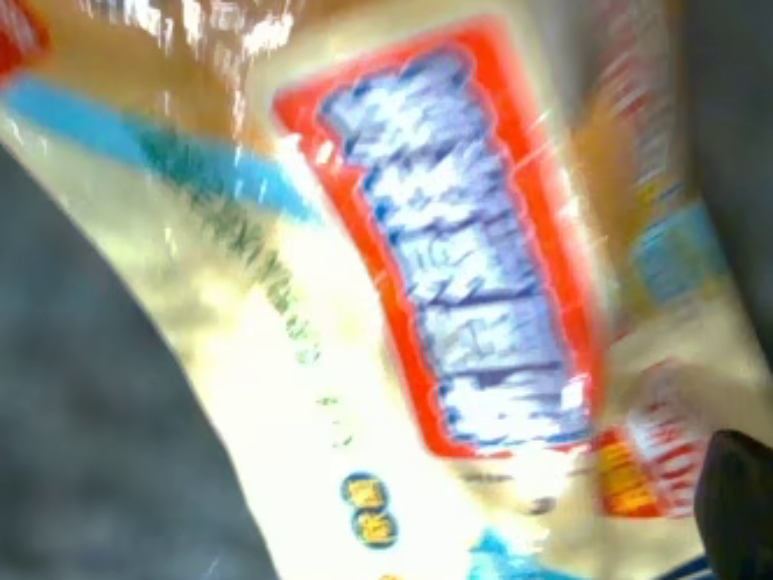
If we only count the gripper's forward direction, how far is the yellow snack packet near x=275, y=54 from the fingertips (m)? 0.088 meters
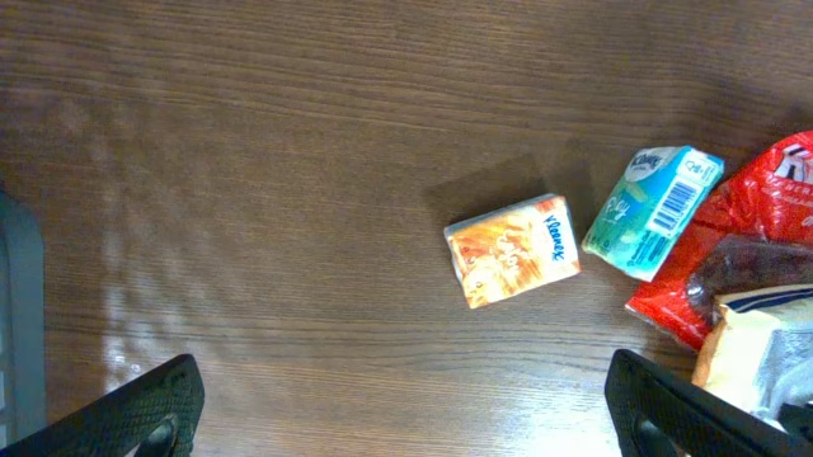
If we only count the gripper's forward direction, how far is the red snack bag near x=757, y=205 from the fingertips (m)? 0.161 meters
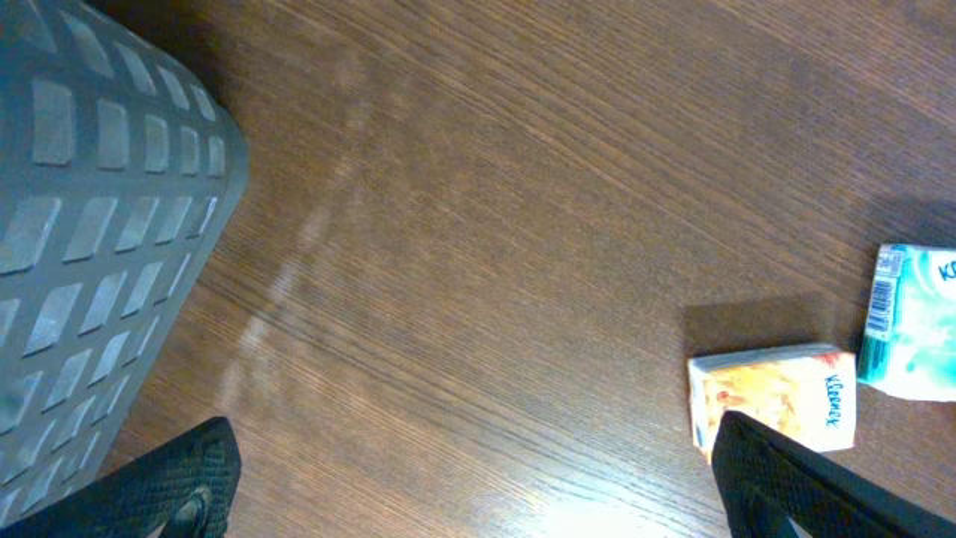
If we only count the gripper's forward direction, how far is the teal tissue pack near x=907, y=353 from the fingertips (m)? 0.125 meters
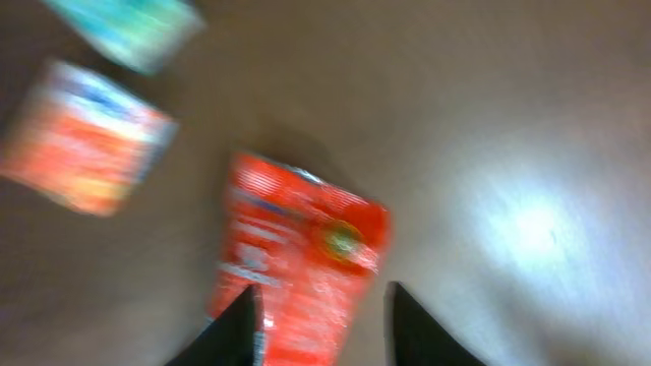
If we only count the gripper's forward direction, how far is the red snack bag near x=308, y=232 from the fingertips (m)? 0.112 meters
